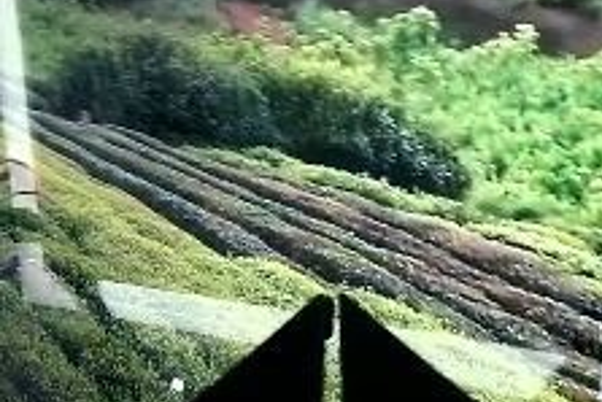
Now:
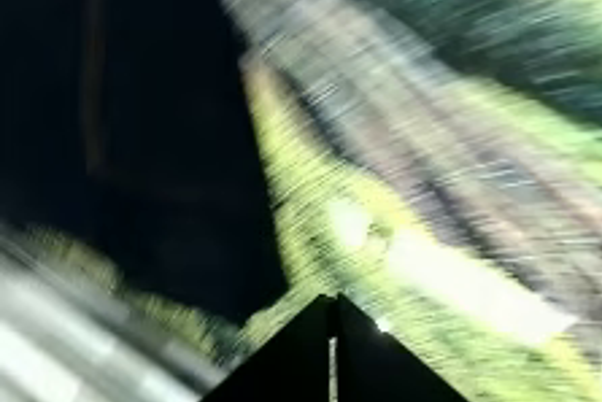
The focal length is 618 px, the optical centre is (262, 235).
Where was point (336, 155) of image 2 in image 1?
[218, 249]
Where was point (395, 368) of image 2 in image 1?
on the gripper
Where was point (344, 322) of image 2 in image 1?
on the gripper
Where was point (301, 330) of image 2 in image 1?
on the gripper
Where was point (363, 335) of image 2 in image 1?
on the gripper
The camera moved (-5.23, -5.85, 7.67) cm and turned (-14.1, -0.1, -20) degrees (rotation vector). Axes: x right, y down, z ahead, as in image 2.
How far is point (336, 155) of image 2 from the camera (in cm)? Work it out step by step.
Match in image 1: (218, 249)
Lens distortion: small
Corrected for the turn = (218, 249) rotated by (14.1, 0.1, 20) degrees = (243, 81)
Parallax in x = 243 − 336 = -93 px
Pixels from centre = 243 − 262 = -19 px
Depth = (focal length × move right − pixels from centre × move ahead) ÷ parallax = (618 × (-5.23) − (-19) × 7.67) ÷ (-93) = (-3232.14 − (-145.73)) ÷ (-93) = -3086.41 ÷ (-93) = 33.2 cm
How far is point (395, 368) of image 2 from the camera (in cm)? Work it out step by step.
Match in image 1: it moves with the camera, so can't triangulate
Depth ≈ 11.9 cm
